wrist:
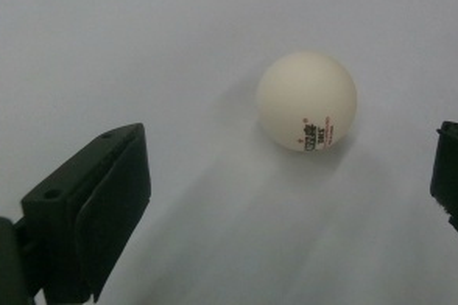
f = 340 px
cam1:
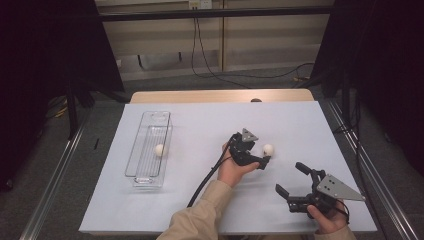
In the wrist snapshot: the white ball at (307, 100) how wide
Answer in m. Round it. 0.04
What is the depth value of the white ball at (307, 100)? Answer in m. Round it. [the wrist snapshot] 0.12
